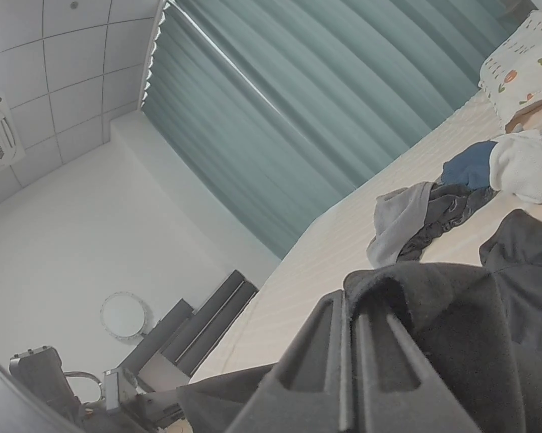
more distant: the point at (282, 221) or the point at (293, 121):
The point at (282, 221)
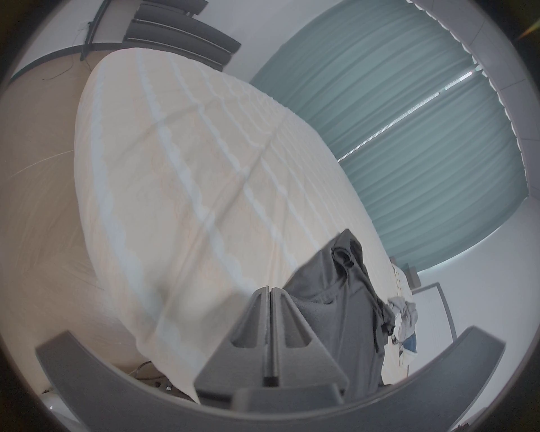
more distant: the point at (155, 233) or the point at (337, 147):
The point at (337, 147)
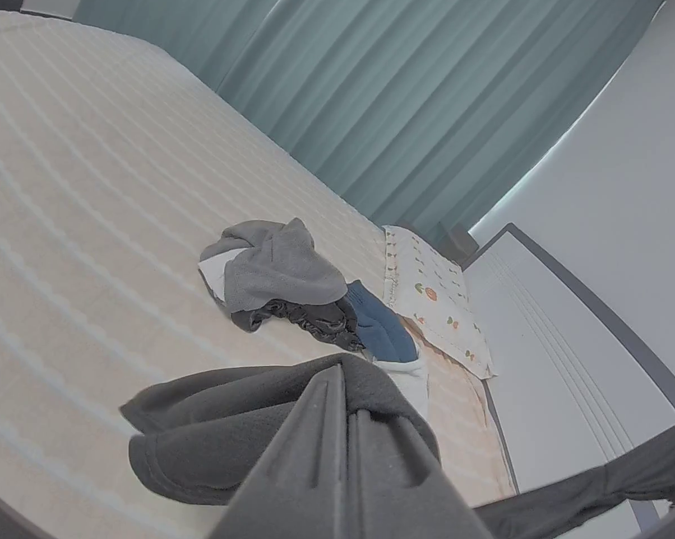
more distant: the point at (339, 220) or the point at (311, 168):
The point at (311, 168)
